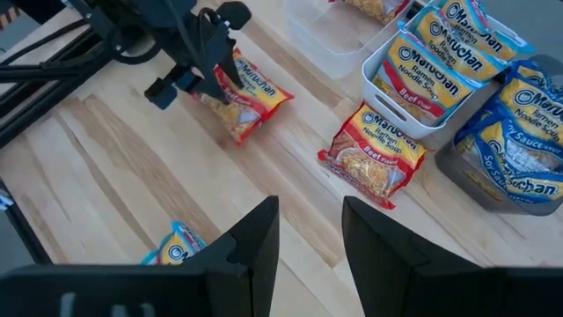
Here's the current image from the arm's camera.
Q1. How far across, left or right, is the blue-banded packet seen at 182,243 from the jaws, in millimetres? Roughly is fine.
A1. Should be 153 millimeters left.

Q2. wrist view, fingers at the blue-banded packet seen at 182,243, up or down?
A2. The answer is down.

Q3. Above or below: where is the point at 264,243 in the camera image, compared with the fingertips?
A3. In the camera image, the point at 264,243 is below the fingertips.

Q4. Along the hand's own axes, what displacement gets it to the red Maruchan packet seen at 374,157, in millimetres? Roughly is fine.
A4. Move 119 millimeters right, 87 millimeters down and 297 millimeters forward.

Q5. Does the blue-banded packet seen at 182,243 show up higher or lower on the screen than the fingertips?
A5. The blue-banded packet seen at 182,243 is lower in the frame.

